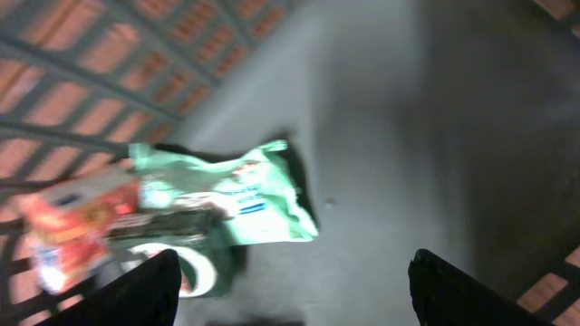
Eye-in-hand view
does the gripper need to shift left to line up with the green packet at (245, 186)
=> yes
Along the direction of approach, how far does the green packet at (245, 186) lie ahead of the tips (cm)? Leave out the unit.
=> 8.6
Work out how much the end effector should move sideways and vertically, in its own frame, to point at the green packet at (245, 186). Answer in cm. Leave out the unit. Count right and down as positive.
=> -2.8, 2.1
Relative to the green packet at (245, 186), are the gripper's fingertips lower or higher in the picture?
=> lower
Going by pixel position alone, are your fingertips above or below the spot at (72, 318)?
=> above
